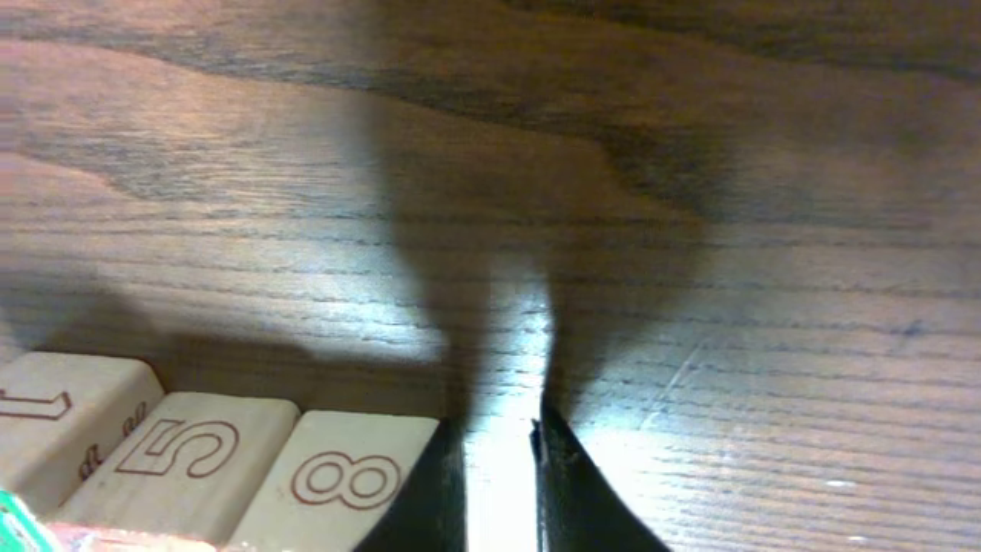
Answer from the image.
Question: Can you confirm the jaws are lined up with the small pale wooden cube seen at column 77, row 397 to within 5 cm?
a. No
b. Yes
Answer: a

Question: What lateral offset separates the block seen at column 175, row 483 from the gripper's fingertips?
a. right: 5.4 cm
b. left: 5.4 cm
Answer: b

